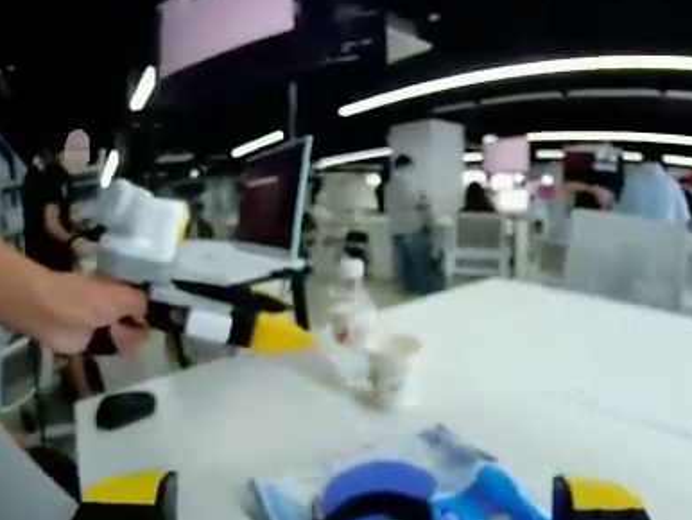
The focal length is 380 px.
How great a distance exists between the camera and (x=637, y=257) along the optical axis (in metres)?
0.992

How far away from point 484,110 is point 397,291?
3667 mm

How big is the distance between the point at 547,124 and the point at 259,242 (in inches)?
231.99

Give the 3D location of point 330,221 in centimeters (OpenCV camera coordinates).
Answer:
(-19.9, -51.0, 498.9)

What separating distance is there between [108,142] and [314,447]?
4.869 m

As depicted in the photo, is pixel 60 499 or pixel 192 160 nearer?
pixel 60 499

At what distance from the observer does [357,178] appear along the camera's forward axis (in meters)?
5.819

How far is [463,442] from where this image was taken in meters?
0.342

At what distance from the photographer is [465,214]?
295.0 centimetres

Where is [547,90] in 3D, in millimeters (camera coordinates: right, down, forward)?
(2785, -2503, 4463)

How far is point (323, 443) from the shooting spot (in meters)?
0.390

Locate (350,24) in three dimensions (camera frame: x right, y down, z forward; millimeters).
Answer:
(5, -445, 614)

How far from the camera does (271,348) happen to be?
283 mm

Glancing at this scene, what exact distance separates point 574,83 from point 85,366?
233.69 inches

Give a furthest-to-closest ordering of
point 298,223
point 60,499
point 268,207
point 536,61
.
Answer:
point 536,61 > point 268,207 > point 298,223 > point 60,499

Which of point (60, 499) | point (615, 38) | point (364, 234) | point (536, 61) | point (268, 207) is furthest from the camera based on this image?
point (364, 234)

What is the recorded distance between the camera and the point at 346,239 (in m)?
4.858

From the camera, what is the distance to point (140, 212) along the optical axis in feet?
0.819

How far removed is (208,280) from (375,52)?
20.19 inches

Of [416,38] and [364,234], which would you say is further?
[364,234]

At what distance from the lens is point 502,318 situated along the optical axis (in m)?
0.782

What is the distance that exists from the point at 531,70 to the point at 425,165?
232.9 centimetres

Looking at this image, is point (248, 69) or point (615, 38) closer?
point (248, 69)
